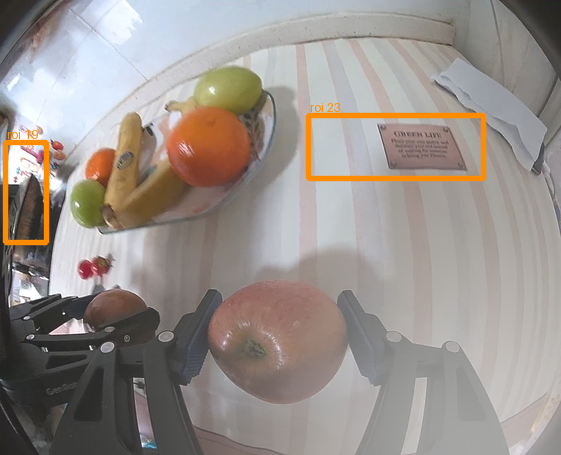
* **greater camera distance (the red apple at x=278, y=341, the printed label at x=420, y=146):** The printed label
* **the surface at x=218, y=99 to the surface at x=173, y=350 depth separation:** 75 mm
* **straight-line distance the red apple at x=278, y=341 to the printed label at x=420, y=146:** 173 mm
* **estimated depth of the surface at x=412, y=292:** 117 mm
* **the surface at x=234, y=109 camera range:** 151 mm
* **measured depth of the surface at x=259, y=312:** 81 mm
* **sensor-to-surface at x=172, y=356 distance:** 66 mm
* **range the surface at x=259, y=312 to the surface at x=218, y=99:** 158 mm
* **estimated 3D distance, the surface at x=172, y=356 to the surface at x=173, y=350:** 3 mm
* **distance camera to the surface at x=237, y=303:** 88 mm
